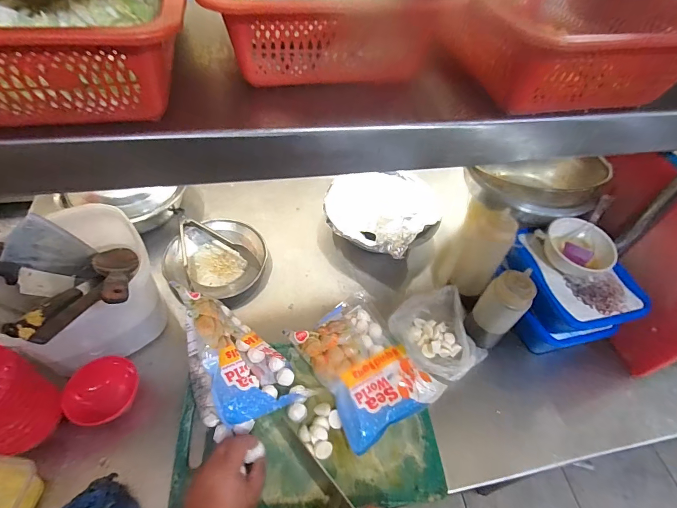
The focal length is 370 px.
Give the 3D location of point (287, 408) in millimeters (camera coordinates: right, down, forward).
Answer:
(-83, 251, 592)

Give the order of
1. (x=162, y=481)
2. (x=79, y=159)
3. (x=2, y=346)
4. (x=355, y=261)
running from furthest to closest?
(x=355, y=261)
(x=162, y=481)
(x=2, y=346)
(x=79, y=159)

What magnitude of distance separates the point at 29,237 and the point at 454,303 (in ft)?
2.428

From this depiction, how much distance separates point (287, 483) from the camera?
0.560 m

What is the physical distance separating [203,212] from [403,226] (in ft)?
1.533

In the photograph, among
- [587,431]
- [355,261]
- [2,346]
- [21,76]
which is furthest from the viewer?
[355,261]

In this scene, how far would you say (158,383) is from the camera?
1.997ft

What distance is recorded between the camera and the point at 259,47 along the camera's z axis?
0.987ft

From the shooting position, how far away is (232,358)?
0.585 m

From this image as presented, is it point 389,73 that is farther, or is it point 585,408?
point 585,408

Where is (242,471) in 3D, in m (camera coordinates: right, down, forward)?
(-0.133, 0.302, 0.506)

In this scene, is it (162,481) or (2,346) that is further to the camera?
(162,481)

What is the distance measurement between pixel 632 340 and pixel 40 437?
0.960 m

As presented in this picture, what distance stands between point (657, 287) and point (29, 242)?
3.364 ft

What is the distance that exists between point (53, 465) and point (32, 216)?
37.4 cm

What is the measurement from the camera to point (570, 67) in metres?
0.297

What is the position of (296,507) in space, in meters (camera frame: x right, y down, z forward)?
(-0.061, 0.369, 0.533)

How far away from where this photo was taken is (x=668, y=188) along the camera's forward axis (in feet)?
1.842

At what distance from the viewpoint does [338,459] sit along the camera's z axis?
57.3cm

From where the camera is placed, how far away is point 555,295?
0.591 meters

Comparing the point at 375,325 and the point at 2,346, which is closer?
the point at 2,346

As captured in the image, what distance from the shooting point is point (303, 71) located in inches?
12.92

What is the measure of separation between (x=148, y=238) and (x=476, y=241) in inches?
26.39
